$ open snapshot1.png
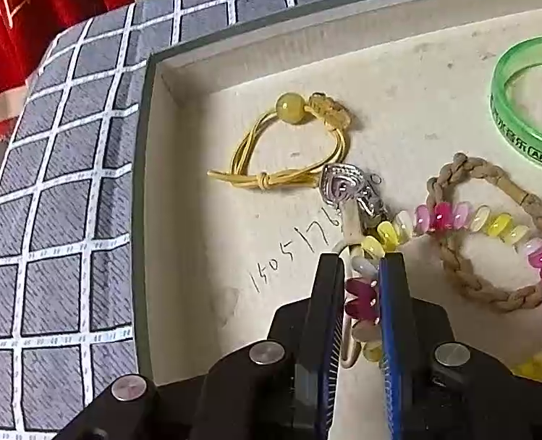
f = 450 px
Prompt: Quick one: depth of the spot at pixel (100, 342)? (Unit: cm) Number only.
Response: 17.1

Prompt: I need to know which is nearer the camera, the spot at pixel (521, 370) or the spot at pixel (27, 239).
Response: spot at pixel (521, 370)

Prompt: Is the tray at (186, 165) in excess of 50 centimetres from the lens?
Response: no

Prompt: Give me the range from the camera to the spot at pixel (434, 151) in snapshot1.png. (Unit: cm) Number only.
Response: 16.8

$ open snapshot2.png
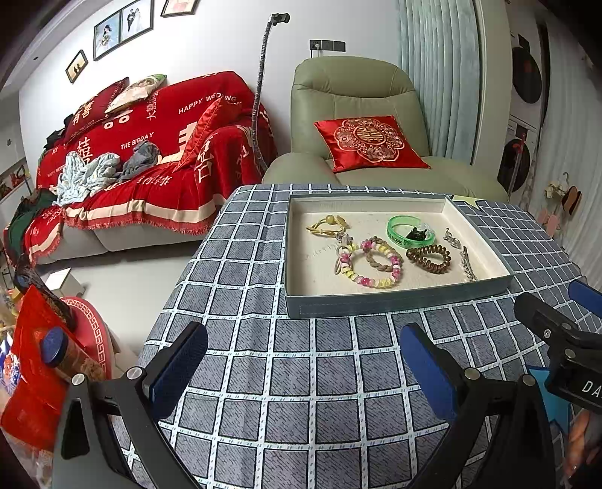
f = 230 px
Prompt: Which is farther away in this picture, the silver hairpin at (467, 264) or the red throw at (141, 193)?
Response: red throw

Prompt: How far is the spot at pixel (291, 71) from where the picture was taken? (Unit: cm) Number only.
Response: 122.1

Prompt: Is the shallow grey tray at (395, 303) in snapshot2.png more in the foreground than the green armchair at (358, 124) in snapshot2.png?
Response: yes

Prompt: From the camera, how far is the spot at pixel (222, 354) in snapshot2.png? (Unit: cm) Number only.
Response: 19.7

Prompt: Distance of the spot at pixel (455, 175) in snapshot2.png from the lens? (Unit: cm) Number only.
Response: 76.3

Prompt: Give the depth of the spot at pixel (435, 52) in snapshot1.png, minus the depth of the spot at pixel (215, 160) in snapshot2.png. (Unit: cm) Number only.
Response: -57.4

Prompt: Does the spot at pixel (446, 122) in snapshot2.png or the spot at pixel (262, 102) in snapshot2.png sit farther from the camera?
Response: spot at pixel (262, 102) in snapshot2.png

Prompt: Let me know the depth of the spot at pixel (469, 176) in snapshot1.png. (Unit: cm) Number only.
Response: 15.8

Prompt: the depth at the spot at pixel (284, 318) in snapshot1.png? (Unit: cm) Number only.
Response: 10.0

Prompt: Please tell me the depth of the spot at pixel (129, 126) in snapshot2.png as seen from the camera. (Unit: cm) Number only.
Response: 108.2

